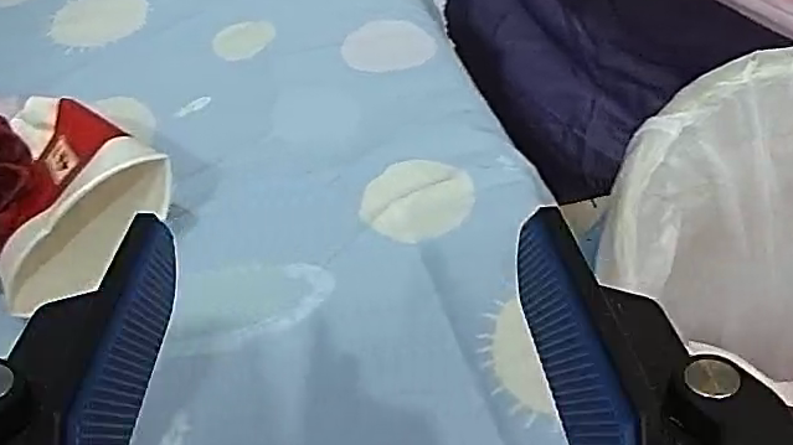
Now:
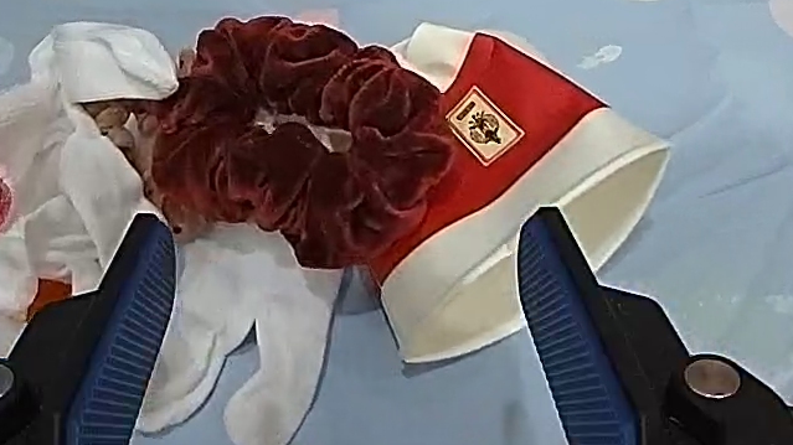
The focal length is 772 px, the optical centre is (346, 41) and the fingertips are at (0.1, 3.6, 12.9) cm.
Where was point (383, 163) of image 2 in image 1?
out of view
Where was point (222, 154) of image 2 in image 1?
out of view
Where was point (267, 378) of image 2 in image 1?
out of view
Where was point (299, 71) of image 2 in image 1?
out of view
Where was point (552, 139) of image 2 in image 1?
[87, 161]
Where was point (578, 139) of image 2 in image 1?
[100, 158]
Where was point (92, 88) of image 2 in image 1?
out of view
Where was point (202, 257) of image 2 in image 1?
out of view
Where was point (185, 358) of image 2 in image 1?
out of view
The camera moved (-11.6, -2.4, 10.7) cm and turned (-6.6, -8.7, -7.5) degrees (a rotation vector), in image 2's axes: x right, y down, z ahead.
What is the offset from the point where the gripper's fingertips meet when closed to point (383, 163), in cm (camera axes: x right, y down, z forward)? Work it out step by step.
In image 1: out of view, so can't triangulate
Estimated depth ≈ 19.5 cm
Right of the camera = (x − centre x) × depth ÷ focal length = (383 − 346) × 19.5 ÷ 772 = 0.9 cm
Down from the camera = (y − centre y) × depth ÷ focal length = (163 − 41) × 19.5 ÷ 772 = 3.1 cm
Offset = (right, down, depth) − fingertips = (0.9, 3.1, 19.5) − (0.1, 3.6, 12.9) = (0.8, -0.5, 6.6) cm
Between the fingers? no
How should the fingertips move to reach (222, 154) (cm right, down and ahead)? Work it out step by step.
In image 1: out of view, so can't triangulate
Estimated depth ≈ 20.5 cm
Right of the camera = (x − centre x) × depth ÷ focal length = (222 − 346) × 20.5 ÷ 772 = -3.3 cm
Down from the camera = (y − centre y) × depth ÷ focal length = (154 − 41) × 20.5 ÷ 772 = 3.0 cm
Offset = (right, down, depth) − fingertips = (-3.3, 3.0, 20.5) − (0.1, 3.6, 12.9) = (-3.4, -0.6, 7.6) cm
Between the fingers? no
